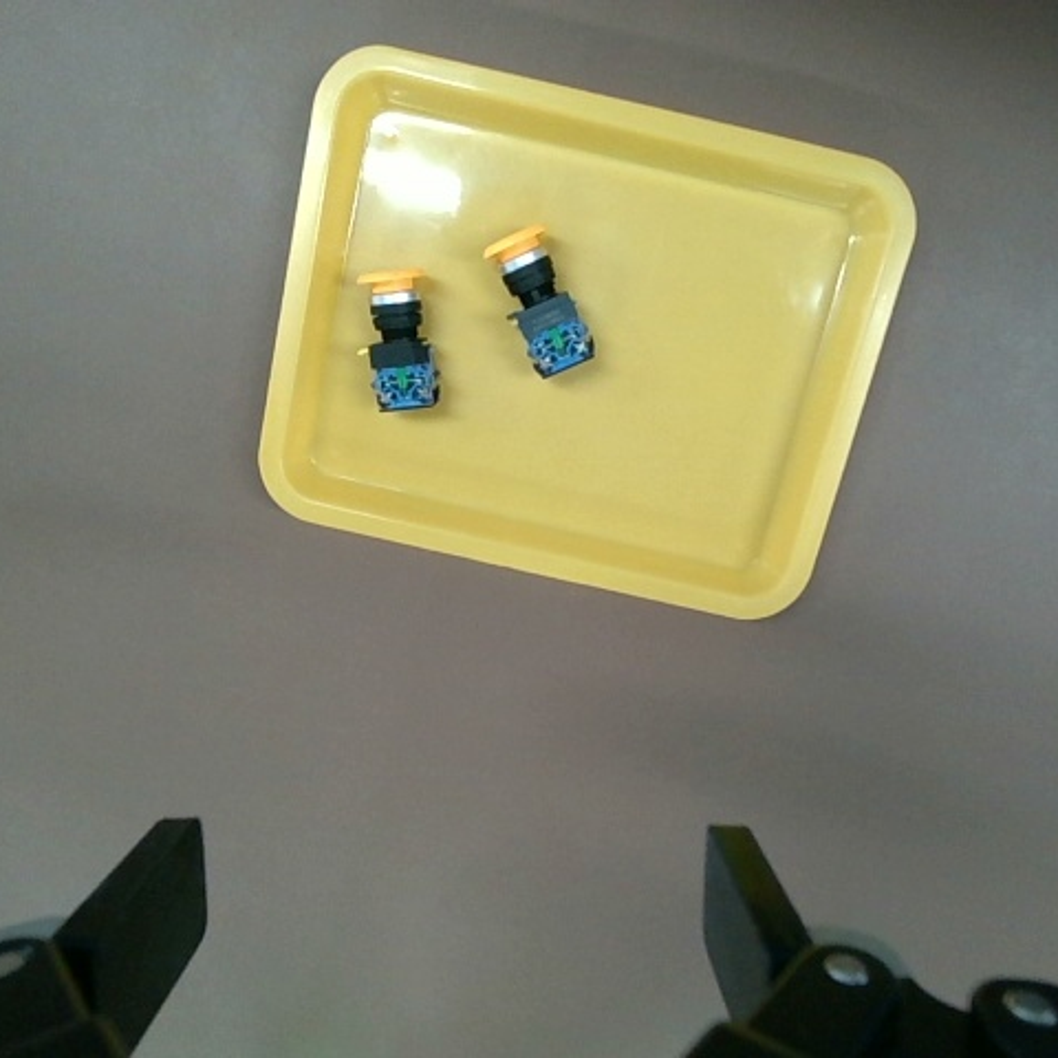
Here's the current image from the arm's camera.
> Estimate the yellow tray at column 735, row 508's real width, not how big it looks in the image.
33.4 centimeters
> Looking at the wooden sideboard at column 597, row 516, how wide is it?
not in this picture
